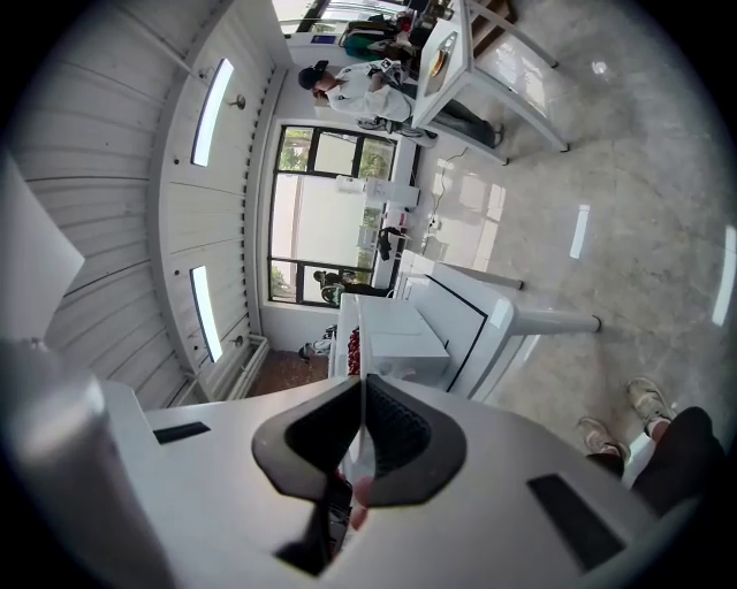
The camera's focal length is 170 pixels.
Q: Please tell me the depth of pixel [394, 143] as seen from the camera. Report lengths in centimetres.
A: 276.9 centimetres.
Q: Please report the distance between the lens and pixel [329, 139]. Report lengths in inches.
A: 103.1 inches.
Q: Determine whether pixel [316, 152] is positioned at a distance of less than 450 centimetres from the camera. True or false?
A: True.
